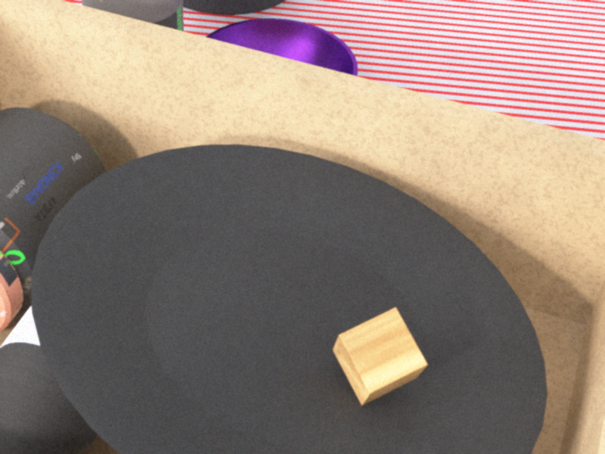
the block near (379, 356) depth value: 391 millimeters
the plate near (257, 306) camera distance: 437 millimeters
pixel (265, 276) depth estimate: 454 millimeters
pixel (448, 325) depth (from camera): 456 millimeters
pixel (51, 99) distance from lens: 588 millimeters
